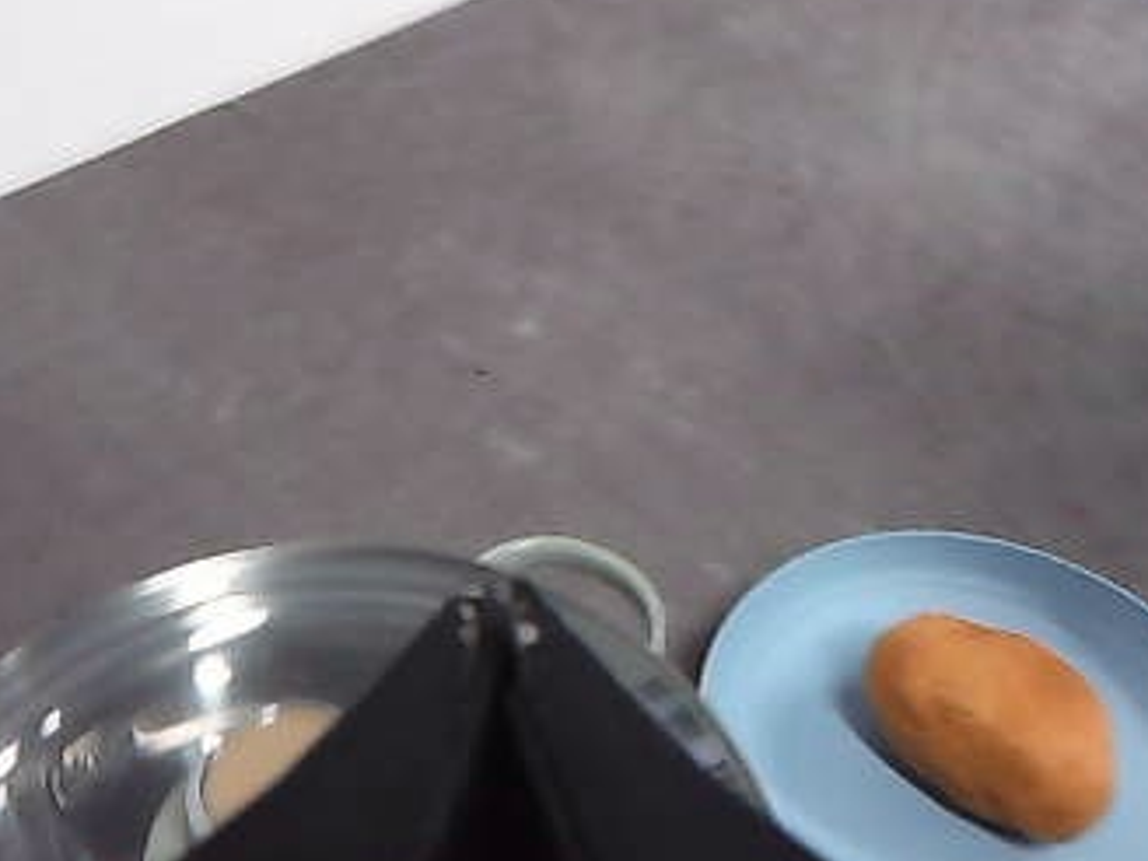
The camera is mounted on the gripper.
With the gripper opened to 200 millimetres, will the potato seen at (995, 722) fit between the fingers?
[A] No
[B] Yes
[B]

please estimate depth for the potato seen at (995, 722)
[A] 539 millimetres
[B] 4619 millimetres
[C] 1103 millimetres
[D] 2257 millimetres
[A]

